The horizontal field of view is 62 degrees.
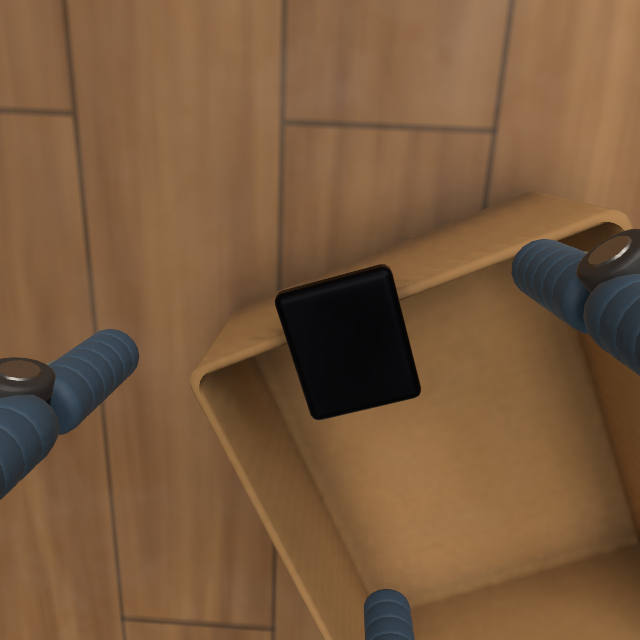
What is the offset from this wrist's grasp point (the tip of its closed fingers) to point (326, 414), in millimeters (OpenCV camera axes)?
(-4, 10, 67)

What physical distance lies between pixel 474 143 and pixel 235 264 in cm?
15.6

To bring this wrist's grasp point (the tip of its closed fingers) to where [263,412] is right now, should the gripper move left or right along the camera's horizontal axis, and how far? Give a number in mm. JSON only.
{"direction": "left", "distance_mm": 41}

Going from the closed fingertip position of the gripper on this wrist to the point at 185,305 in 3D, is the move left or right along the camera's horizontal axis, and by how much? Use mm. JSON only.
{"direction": "left", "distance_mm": 92}

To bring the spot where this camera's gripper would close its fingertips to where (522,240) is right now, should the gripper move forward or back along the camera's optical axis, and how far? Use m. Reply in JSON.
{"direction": "forward", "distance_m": 0.056}

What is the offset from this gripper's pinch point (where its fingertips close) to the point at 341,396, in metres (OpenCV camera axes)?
(0.002, 0.002, 0.064)

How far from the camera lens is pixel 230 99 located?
29.9cm

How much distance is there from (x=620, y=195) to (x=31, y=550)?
0.470 meters

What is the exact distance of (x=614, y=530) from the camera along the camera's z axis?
367 mm

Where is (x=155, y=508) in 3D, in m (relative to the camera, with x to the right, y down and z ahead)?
(-0.119, 0.136, 0.386)

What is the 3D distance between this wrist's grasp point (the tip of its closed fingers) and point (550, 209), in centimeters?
15.3

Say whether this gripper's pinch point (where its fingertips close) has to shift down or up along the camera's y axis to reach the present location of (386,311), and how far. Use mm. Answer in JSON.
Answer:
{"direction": "up", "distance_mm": 34}

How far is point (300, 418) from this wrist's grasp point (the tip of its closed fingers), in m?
0.191

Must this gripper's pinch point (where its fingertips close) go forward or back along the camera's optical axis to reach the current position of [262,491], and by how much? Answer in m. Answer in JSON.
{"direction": "forward", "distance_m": 0.105}

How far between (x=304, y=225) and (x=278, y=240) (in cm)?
1.8

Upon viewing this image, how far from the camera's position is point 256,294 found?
0.333 metres

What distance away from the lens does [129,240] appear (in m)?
0.326

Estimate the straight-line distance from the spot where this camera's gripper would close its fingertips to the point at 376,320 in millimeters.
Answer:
63

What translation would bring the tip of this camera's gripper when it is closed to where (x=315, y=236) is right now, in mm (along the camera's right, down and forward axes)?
(-10, -81, 156)

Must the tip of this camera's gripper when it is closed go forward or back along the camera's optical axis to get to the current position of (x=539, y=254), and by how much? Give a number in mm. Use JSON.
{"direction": "back", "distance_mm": 33}
